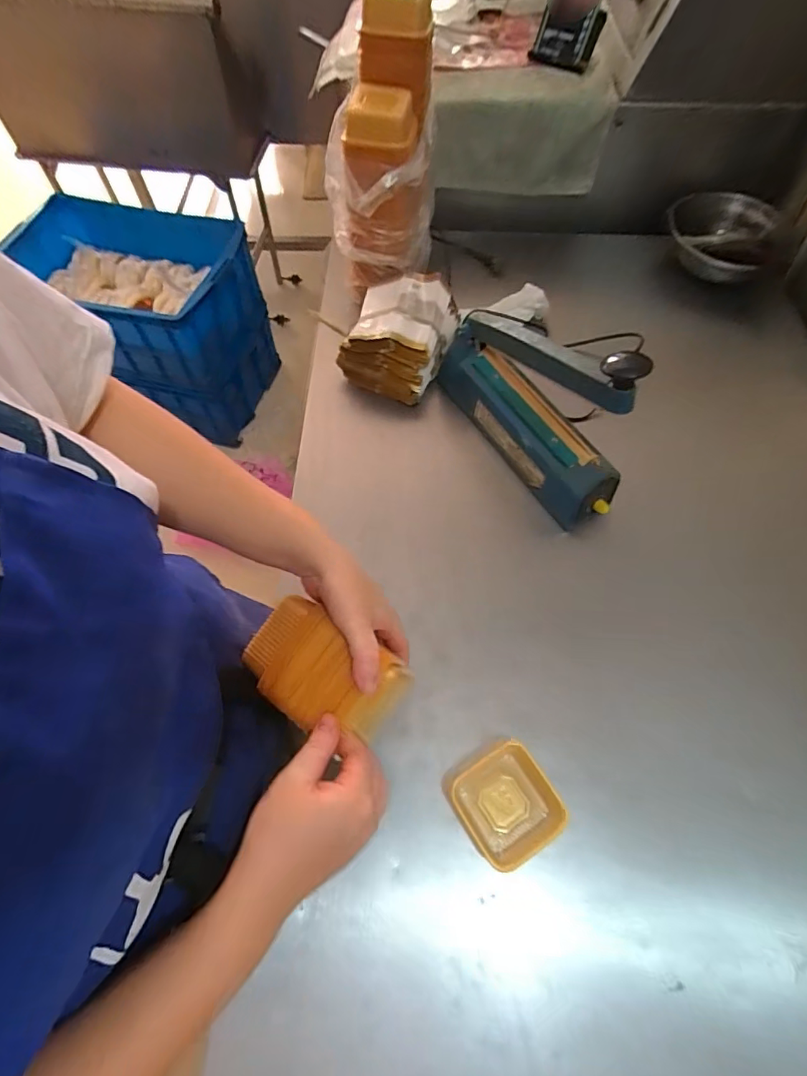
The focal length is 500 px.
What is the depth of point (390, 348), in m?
0.698
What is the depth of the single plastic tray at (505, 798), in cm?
48.2
